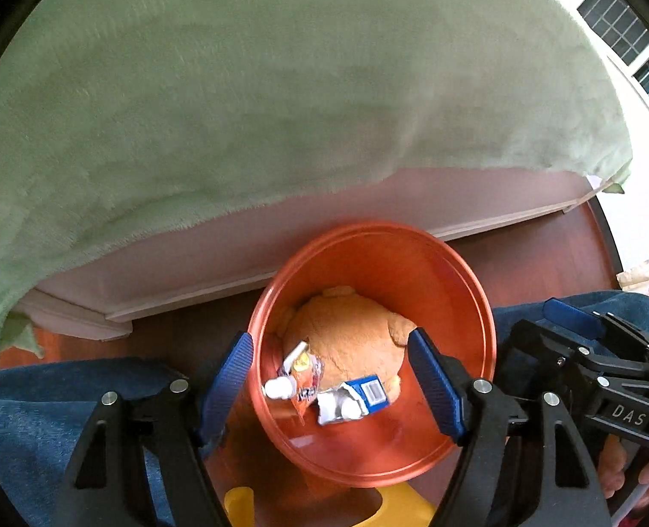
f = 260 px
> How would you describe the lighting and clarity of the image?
Well lit and mostly clear
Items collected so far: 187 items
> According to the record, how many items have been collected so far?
A total of 187 items have been collected so far.
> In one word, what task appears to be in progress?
Tidying
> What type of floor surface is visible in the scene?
Reddish-brown, wood-like flooring
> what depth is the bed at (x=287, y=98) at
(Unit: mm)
Around 84 mm.
